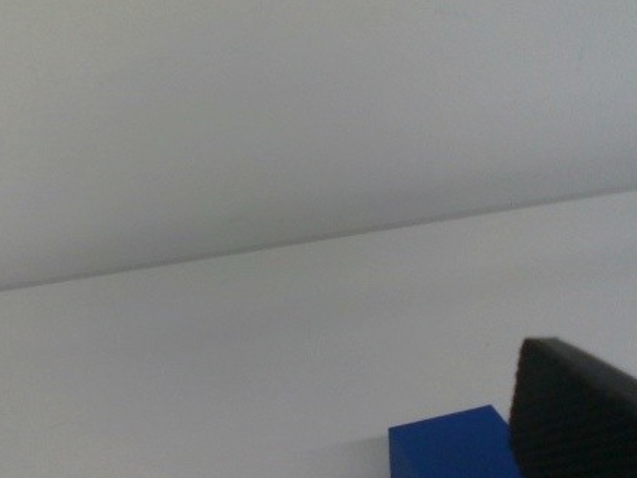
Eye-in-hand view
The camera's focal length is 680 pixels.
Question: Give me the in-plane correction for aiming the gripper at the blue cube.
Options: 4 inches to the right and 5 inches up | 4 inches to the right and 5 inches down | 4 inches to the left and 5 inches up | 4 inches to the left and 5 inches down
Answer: 4 inches to the right and 5 inches down

